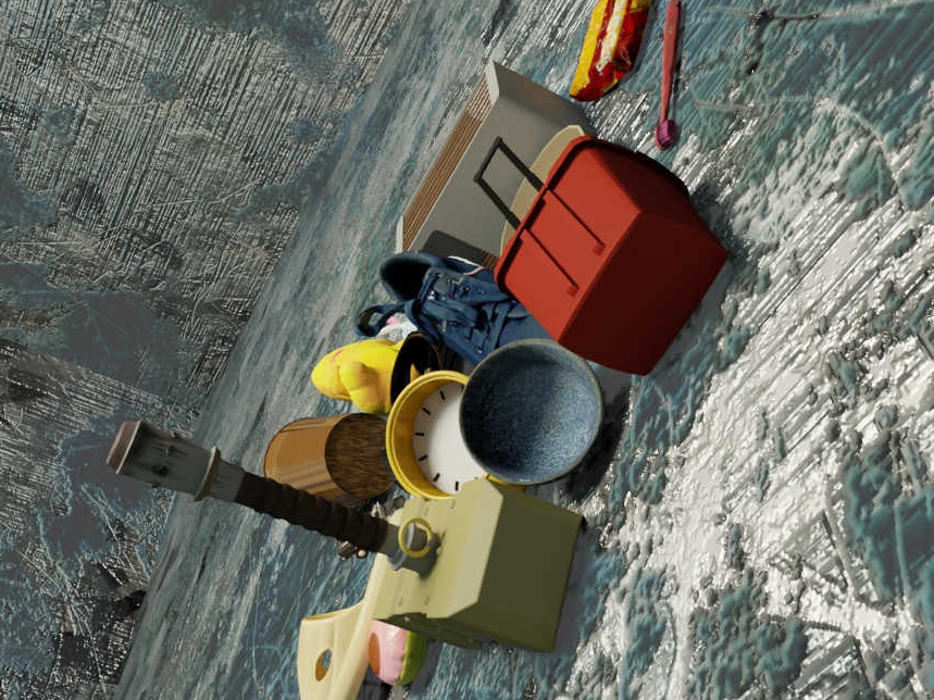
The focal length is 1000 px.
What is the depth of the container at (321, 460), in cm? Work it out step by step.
Endpoints: (263, 474), (392, 474)
Real size ≈ 15.9 cm
Size in the image = 392 - 263 = 129 px
Depth = focal length * real size / size in the image = 1000 * 15.9 / 129 = 123.3 cm
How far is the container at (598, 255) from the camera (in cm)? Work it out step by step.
Endpoints: (668, 170), (557, 342)
Real size ≈ 15.8 cm
Size in the image = sqrt((668 - 557)^2 + (342 - 170)^2) = 205 px
Depth = focal length * real size / size in the image = 1000 * 15.8 / 205 = 77.1 cm
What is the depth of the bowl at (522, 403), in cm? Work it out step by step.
Endpoints: (531, 338), (531, 485)
Real size ≈ 11.5 cm
Size in the image = 485 - 338 = 147 px
Depth = focal length * real size / size in the image = 1000 * 11.5 / 147 = 78.2 cm
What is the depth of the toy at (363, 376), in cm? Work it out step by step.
Endpoints: (310, 375), (393, 375)
Real size ≈ 10.7 cm
Size in the image = 393 - 310 = 83 px
Depth = focal length * real size / size in the image = 1000 * 10.7 / 83 = 128.9 cm
